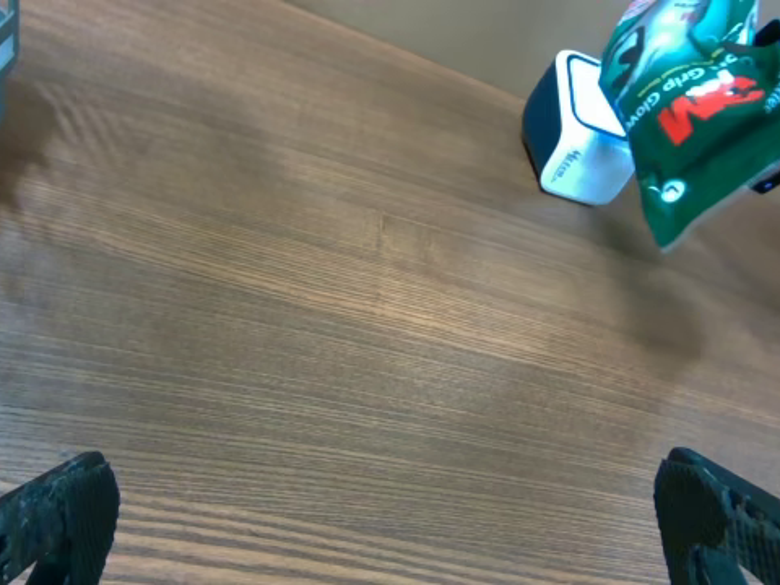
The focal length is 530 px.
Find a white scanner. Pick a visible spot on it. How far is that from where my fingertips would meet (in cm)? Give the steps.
Where the fingertips would meet: pixel (383, 480), depth ~ 9.5 cm
White scanner: pixel (577, 147), depth ~ 46.2 cm
Forward = object depth - fingertip depth = 46.2 - 9.5 = 36.7 cm
Right of the fingertips ~ 16.7 cm
Down from the fingertips ~ -16.3 cm
Distance = sqrt(forward**2 + right**2 + down**2) = sqrt(36.7**2 + 16.7**2 + (-16.3)**2) = 43.5 cm
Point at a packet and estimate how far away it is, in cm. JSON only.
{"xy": [714, 106], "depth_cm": 33.0}
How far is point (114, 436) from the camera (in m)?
0.227
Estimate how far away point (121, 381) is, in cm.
24.2
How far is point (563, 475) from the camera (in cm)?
30.5
